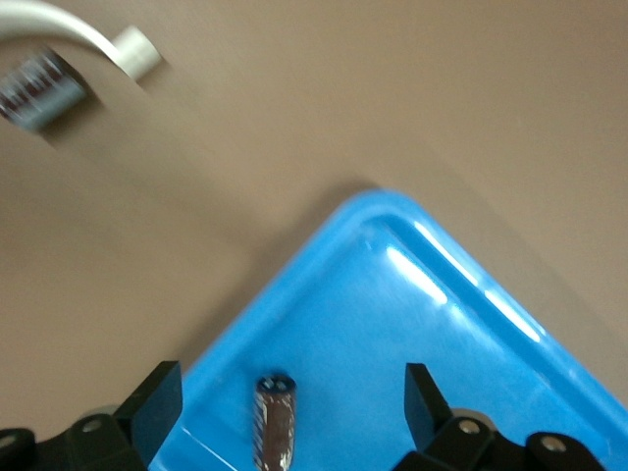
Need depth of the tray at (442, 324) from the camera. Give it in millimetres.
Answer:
285 millimetres
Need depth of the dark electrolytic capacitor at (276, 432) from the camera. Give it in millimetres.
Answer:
267 millimetres
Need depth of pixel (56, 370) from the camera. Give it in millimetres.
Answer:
275 millimetres
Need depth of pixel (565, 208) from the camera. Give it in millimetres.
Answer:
283 millimetres
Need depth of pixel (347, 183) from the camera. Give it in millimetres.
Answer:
271 millimetres
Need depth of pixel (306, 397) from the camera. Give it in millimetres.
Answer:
287 millimetres
